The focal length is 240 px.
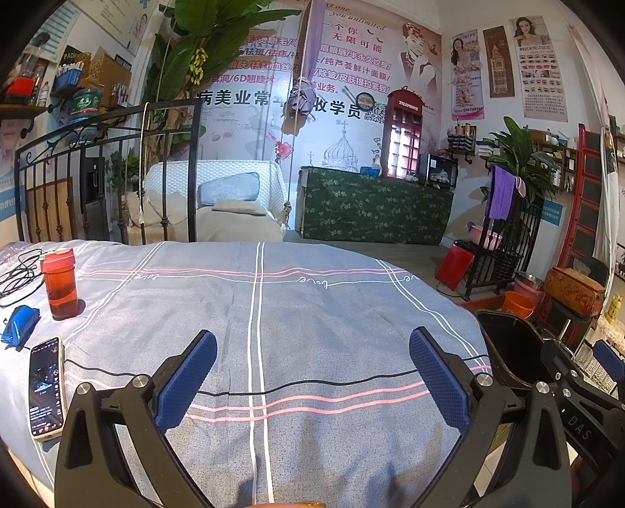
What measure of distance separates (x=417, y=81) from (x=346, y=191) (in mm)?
2053

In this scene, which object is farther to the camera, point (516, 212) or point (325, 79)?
point (325, 79)

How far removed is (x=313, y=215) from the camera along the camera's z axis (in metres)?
2.346

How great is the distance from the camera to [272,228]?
1.448 metres

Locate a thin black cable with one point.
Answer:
(312, 381)

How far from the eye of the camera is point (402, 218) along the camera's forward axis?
8.333ft

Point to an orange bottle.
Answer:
(59, 286)

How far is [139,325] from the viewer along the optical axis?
27.8 cm

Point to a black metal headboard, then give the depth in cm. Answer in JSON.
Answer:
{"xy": [193, 172], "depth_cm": 78.1}

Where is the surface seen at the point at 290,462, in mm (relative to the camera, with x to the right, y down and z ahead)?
(-20, 166, 148)

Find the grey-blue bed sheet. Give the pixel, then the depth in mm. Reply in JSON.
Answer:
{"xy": [313, 297], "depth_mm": 428}

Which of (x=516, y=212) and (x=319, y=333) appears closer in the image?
(x=319, y=333)

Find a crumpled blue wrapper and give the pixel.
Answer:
(20, 325)

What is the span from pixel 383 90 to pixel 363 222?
1747 mm

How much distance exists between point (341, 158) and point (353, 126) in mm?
431

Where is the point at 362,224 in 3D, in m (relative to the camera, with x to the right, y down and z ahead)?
(0.498, -0.397, 2.456)

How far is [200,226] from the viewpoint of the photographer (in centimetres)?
134.1

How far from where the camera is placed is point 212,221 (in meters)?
1.378

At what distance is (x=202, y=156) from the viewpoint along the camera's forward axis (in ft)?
7.238

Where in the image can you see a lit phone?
(46,387)

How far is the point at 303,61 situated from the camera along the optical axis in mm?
1796

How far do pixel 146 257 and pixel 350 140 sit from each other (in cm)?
259.8

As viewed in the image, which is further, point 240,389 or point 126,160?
point 126,160
